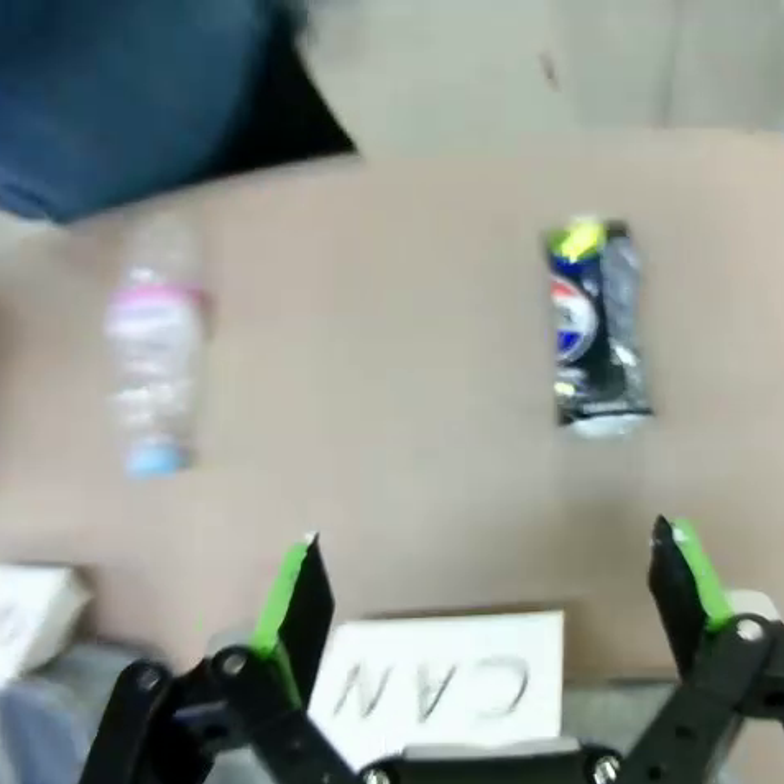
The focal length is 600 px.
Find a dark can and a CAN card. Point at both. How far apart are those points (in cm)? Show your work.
Dark can: pixel (600, 329), depth ≈ 29.6 cm
CAN card: pixel (434, 692), depth ≈ 27.0 cm
Difference across the image ≈ 19.7 cm
Depth difference = 29.6 - 27.0 = 2.6 cm
Total distance = √(difference across the image² + depth difference²) = √(19.7² + 2.6²) = 19.9 cm
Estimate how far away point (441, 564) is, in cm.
34.0
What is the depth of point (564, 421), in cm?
29.5
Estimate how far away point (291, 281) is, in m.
0.372
